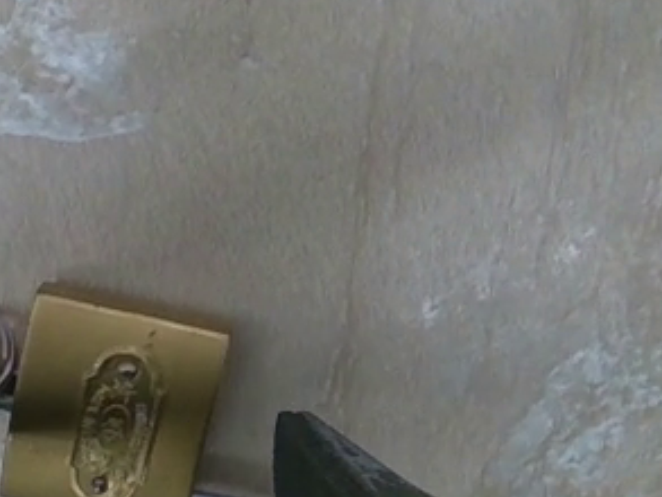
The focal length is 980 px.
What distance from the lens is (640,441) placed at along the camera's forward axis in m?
0.172

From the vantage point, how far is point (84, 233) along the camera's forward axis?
0.505 ft

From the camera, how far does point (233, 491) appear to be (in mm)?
167

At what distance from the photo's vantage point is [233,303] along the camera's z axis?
159 millimetres

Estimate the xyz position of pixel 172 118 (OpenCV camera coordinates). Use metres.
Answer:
(-0.025, -0.020, 0.151)

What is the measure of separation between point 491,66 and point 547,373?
0.050 meters

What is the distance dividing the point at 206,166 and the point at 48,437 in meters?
0.050

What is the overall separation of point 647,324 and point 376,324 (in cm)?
4.2

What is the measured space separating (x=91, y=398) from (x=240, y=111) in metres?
0.050

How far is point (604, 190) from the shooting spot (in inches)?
6.35

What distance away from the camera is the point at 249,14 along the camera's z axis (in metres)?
0.149

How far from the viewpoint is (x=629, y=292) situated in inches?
6.51

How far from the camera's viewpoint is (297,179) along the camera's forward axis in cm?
15.6

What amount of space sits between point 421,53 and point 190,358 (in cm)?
5.7

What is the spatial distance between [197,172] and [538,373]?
0.064 metres

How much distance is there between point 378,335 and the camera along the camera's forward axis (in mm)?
163

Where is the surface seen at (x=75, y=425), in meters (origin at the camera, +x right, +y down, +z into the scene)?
(-0.040, 0.028, 0.150)

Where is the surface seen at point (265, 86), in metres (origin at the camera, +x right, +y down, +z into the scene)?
(-0.011, -0.025, 0.152)
